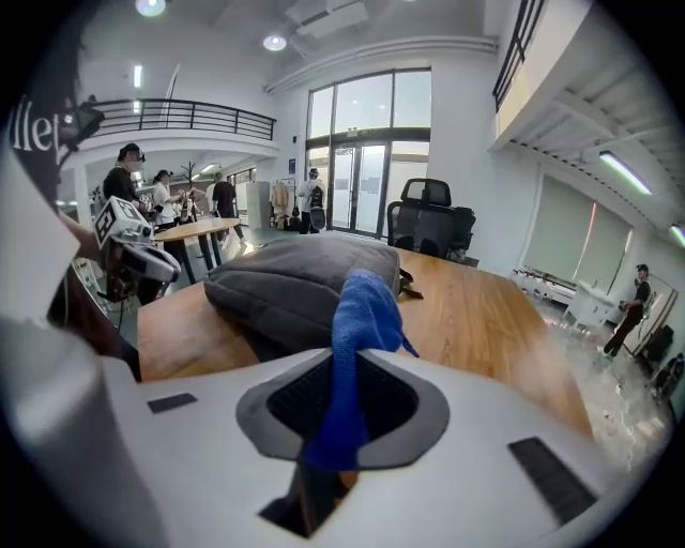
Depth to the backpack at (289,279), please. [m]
0.205 m
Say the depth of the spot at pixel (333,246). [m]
0.273 m
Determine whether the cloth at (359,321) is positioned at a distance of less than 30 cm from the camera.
Yes
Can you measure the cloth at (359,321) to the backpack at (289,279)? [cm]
12.6 cm
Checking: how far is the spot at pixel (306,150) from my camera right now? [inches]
170.5 in
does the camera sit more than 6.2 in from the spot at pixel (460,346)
Yes
